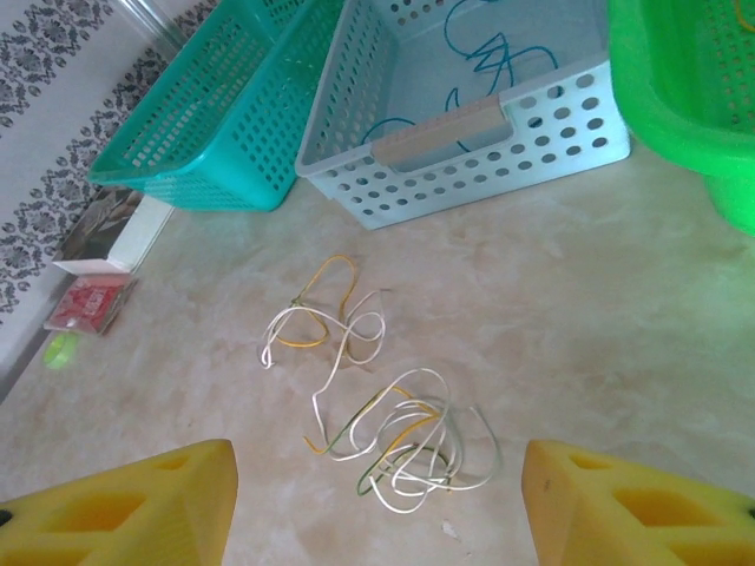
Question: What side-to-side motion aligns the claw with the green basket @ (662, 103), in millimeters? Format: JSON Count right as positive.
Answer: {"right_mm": 108}

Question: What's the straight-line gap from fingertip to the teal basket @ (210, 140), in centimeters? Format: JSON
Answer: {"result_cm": 34.1}

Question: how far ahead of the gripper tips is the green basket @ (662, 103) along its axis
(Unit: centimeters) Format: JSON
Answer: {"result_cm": 11.8}

